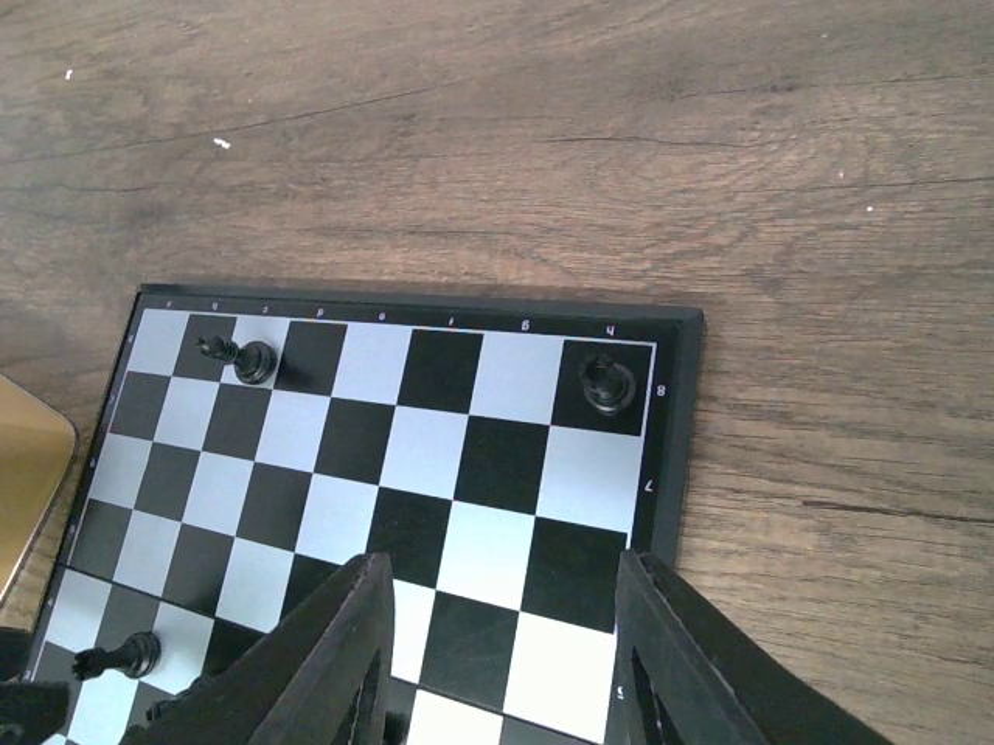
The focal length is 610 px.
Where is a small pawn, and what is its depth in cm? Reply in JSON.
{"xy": [140, 652], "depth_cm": 24.4}
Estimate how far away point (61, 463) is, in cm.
31.6
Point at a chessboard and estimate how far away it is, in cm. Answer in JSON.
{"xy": [423, 430], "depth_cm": 23.0}
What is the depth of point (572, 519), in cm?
20.2
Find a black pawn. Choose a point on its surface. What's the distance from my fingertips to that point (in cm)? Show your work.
Where the fingertips would meet: at (504, 591), depth ~ 9.5 cm
Black pawn: at (253, 360), depth ~ 25.7 cm
Ahead = object depth - fingertip depth = 25.7 - 9.5 = 16.2 cm
Right of the fingertips ~ -10.4 cm
Down from the fingertips ~ -3.9 cm
Distance = sqrt(ahead**2 + right**2 + down**2) = sqrt(16.2**2 + (-10.4)**2 + (-3.9)**2) = 19.6 cm
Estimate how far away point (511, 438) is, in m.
0.22
